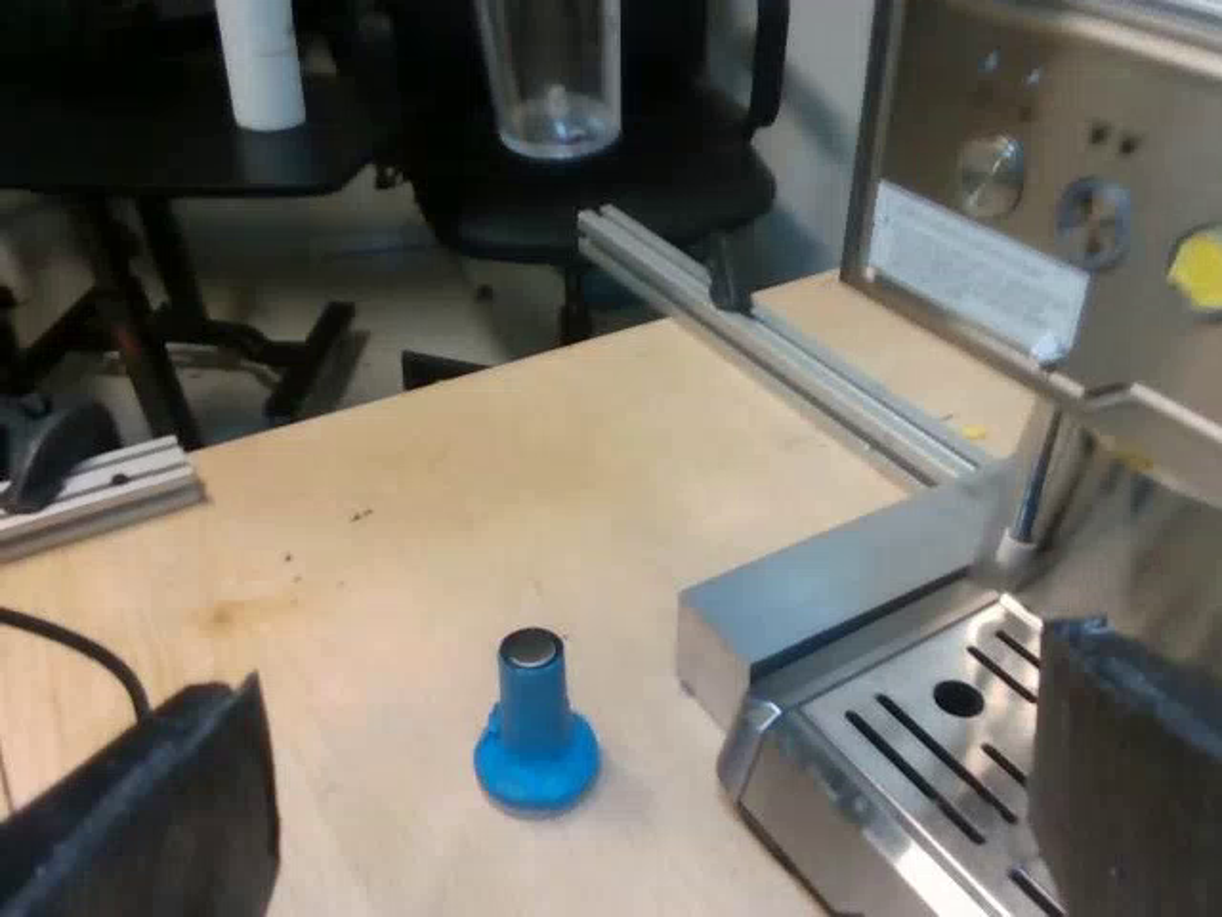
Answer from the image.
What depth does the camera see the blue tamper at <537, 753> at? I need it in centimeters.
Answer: 45 cm
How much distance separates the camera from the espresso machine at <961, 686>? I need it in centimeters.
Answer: 44 cm
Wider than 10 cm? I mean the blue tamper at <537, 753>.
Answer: No
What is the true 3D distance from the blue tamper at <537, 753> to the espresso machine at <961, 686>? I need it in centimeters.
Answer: 16 cm
